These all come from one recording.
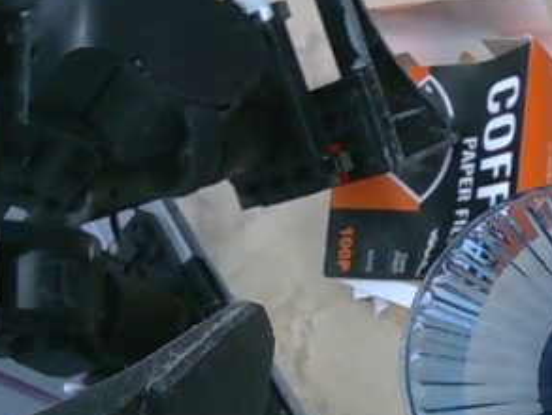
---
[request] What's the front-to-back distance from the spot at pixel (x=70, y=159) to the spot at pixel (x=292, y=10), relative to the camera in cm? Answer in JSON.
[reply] {"answer_cm": 30.4}
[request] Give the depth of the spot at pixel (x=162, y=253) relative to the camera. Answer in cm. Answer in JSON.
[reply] {"answer_cm": 65.3}
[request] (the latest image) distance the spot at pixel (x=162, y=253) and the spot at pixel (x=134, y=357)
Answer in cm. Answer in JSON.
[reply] {"answer_cm": 10.3}
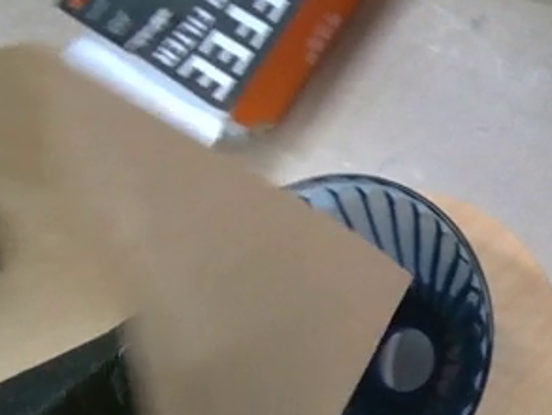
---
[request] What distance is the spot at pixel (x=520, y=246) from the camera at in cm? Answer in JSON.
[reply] {"answer_cm": 27.6}
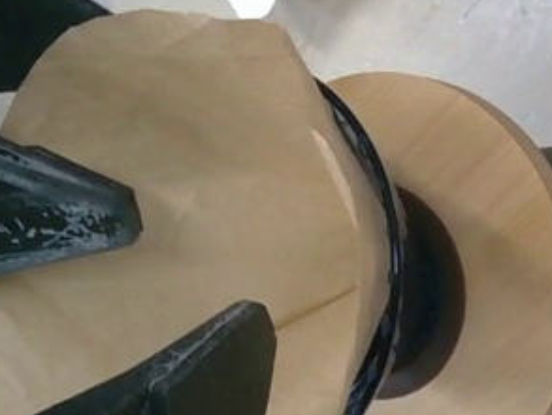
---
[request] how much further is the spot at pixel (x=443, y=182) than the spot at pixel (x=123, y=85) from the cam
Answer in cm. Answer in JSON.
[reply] {"answer_cm": 2.9}
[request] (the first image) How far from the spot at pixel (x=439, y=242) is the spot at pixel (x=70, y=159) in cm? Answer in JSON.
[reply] {"answer_cm": 20.2}
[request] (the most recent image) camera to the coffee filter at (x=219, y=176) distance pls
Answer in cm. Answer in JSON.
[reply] {"answer_cm": 17.0}
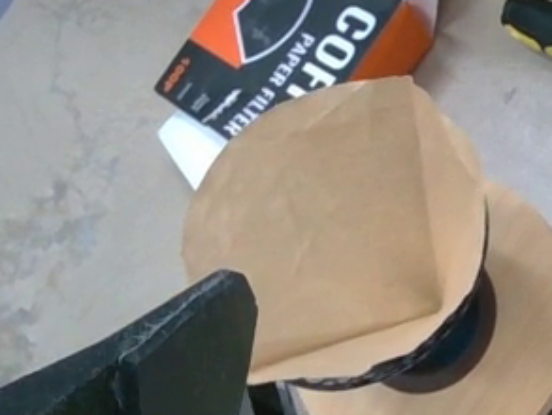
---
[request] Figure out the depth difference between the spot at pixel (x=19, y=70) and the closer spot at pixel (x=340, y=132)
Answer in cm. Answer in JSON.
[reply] {"answer_cm": 47.0}
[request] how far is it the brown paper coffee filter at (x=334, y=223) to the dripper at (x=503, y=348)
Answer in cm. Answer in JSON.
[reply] {"answer_cm": 8.2}
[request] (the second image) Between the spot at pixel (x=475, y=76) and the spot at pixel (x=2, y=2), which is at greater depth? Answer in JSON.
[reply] {"answer": "spot at pixel (x=2, y=2)"}
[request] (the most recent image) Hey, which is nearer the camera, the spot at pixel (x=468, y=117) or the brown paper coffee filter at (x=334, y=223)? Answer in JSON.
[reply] {"answer": "brown paper coffee filter at (x=334, y=223)"}
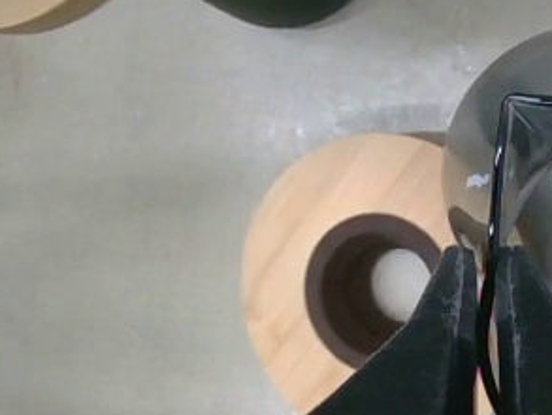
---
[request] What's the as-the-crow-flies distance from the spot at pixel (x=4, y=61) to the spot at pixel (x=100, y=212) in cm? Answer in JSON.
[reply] {"answer_cm": 8.7}
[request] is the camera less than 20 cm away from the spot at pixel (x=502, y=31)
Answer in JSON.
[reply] {"answer": false}
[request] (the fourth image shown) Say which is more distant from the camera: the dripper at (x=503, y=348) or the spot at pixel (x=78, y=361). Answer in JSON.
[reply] {"answer": "dripper at (x=503, y=348)"}
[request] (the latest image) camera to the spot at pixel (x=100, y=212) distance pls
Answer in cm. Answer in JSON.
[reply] {"answer_cm": 40.6}
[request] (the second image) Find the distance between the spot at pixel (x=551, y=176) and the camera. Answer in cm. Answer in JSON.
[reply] {"answer_cm": 41.8}
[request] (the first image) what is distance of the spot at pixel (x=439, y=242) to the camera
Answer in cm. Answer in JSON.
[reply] {"answer_cm": 44.9}
